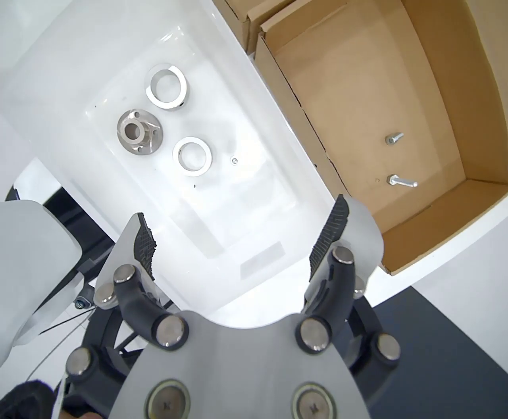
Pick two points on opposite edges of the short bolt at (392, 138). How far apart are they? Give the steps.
True size ≈ 2.5 cm
Edge pixels: (385, 141), (403, 135)
Size in pixels = √((403 - 385)² + (141 - 135)²) = 19 px
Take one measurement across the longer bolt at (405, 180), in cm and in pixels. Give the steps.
True size ≈ 3.7 cm
Edge pixels: (387, 179), (417, 182)
Size in pixels = √((417 - 387)² + (182 - 179)²) = 30 px
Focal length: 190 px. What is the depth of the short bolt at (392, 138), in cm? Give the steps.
Depth = focal length × true size / size in pixels = 190 × 2.5 / 19 = 25.0 cm
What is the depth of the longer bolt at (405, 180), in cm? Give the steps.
Depth = focal length × true size / size in pixels = 190 × 3.7 / 30 = 23.4 cm
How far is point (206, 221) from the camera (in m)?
0.28
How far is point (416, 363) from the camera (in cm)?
51.0
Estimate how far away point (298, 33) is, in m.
0.21
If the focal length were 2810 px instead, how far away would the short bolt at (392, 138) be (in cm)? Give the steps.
Depth = focal length × true size / size in pixels = 2810 × 2.5 / 19 = 369.7 cm
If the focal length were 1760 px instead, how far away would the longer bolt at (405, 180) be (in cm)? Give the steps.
Depth = focal length × true size / size in pixels = 1760 × 3.7 / 30 = 217.1 cm
